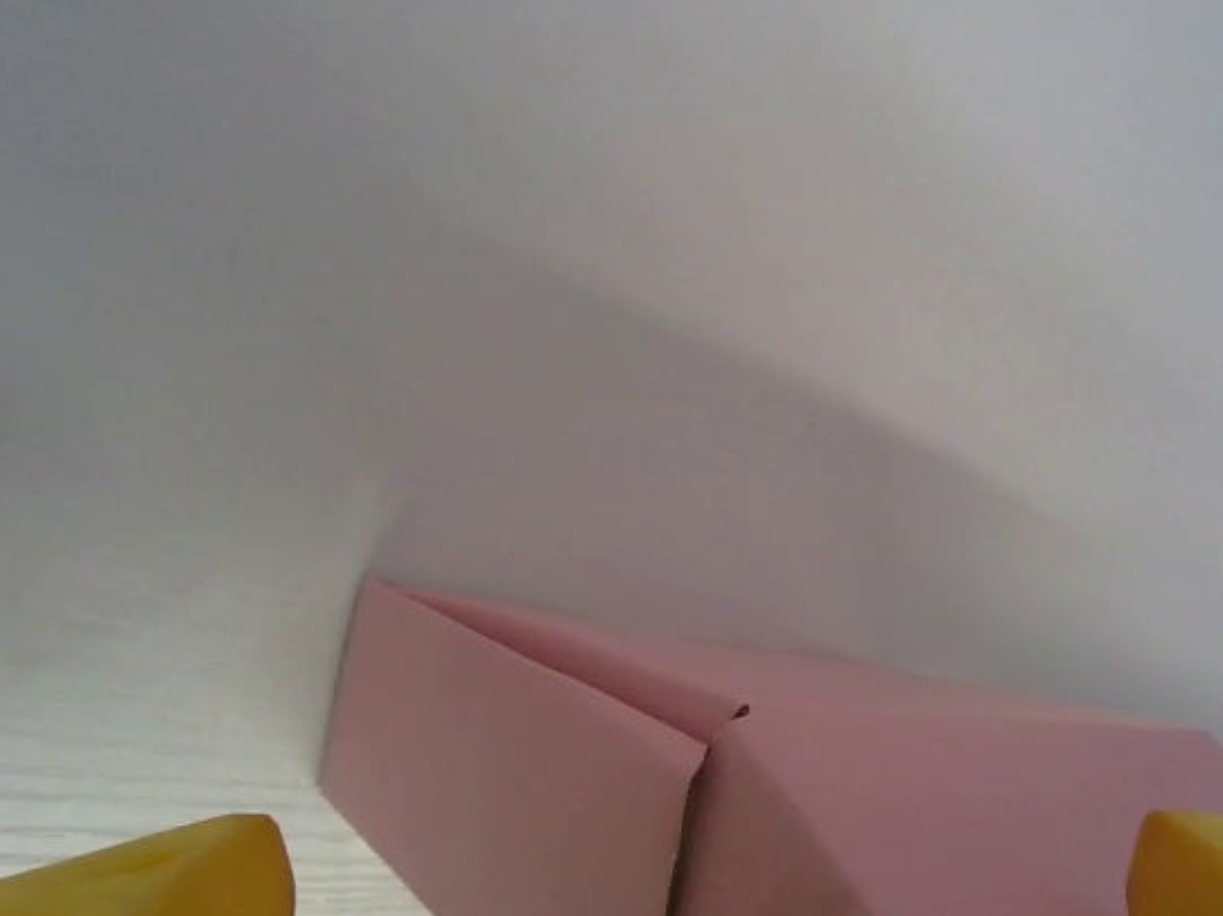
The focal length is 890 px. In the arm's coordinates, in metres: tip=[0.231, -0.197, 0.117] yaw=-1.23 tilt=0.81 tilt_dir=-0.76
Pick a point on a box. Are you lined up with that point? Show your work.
Box: pixel (894, 842)
Spot straight below the gripper: (722, 853)
Offset right in the picture ≈ 0.016 m
Offset up in the picture ≈ 0.000 m
Picture right, in the arm's axes = (cos(yaw), sin(yaw)) = (cos(-1.23), sin(-1.23)) = (0.334, -0.942)
Picture up, in the arm's axes = (-sin(yaw), cos(yaw)) = (0.942, 0.334)
Move = offset right · picture right + offset up · picture up = 0.016 · (0.334, -0.942) + 0.000 · (0.942, 0.334) = (0.005, -0.015) m
Goal = tip + move = (0.231, -0.197) + (0.005, -0.015) = (0.236, -0.212) m
Length of the move = √(0.005² + (-0.015)²) = 0.016 m
Lined up (within 0.02 m)? 0.016 < 0.02, so yes
